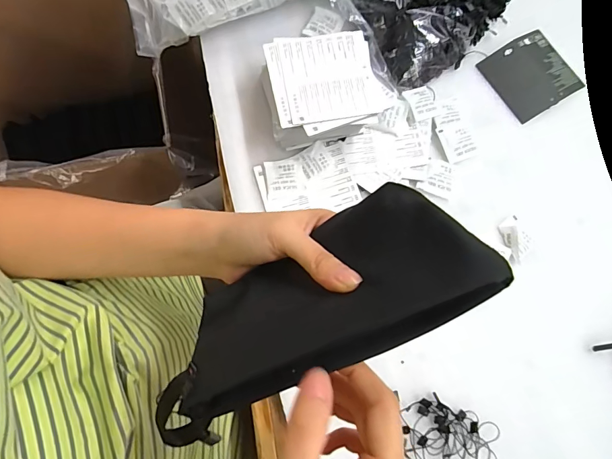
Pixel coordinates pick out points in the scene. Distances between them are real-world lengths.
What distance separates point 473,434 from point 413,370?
75 mm

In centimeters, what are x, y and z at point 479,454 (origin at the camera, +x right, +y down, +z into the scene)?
(15.9, 20.6, 35.5)

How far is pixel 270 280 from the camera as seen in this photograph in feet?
0.838

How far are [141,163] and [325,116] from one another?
35.1 cm

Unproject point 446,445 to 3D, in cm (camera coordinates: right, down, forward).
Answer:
(12.9, 19.9, 35.9)

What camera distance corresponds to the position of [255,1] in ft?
1.421

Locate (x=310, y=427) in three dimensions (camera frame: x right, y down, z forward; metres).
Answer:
(0.002, 0.088, 0.173)

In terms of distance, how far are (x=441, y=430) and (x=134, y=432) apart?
26.2 cm

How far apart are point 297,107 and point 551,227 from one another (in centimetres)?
29.7

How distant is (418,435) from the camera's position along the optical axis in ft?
1.159

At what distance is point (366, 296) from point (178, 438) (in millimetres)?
152

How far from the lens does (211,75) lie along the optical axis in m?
0.445

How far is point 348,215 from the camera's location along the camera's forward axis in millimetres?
247

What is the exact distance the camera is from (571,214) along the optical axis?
41.9cm

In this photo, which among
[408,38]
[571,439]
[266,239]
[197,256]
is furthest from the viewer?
[408,38]

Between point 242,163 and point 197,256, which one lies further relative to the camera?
point 242,163

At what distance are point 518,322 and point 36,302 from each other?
0.434 m

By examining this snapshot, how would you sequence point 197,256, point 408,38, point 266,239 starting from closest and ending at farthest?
point 266,239
point 197,256
point 408,38

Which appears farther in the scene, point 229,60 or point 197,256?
point 229,60

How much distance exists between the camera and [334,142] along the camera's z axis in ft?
1.406

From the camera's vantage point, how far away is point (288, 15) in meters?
0.466

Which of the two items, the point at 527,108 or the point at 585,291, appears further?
the point at 527,108

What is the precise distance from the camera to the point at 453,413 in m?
0.362
